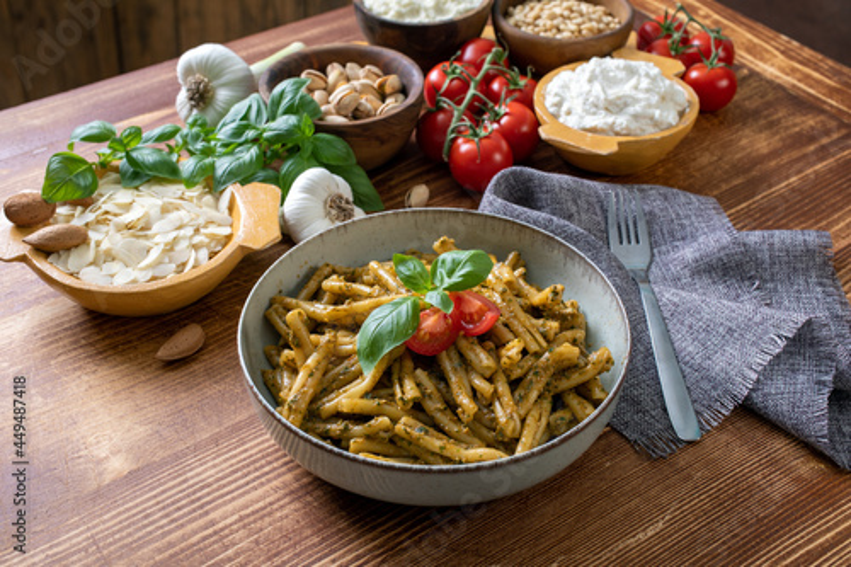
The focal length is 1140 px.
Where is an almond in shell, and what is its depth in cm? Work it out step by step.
Position in the image: (57, 237)
Edge pixels: (24, 240), (87, 234)
Apparent size = sqrt((87 - 24)^2 + (240 - 234)^2) = 63 px
Real size: about 3.5 cm
Depth = focal length * real size / apparent size = 1140 * 3.5 / 63 = 63.3 cm
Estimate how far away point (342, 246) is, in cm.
64.6
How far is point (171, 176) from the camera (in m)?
0.686
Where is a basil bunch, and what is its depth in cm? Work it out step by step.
Position in the image: (218, 150)
Edge pixels: (48, 164), (344, 140)
Apparent size = sqrt((344 - 48)^2 + (164 - 140)^2) = 297 px
Real size: about 18.2 cm
Depth = focal length * real size / apparent size = 1140 * 18.2 / 297 = 69.9 cm
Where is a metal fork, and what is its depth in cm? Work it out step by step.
Position in the image: (659, 336)
Edge pixels: (616, 191), (690, 440)
Apparent size = sqrt((690 - 616)^2 + (440 - 191)^2) = 260 px
Real size: about 15.9 cm
Depth = focal length * real size / apparent size = 1140 * 15.9 / 260 = 69.7 cm
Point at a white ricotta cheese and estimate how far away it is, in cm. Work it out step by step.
Position in the image: (616, 97)
Edge pixels: (545, 94), (686, 103)
Apparent size = sqrt((686 - 545)^2 + (103 - 94)^2) = 141 px
Real size: about 9.5 cm
Depth = focal length * real size / apparent size = 1140 * 9.5 / 141 = 76.8 cm
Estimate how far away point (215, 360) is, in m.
0.642
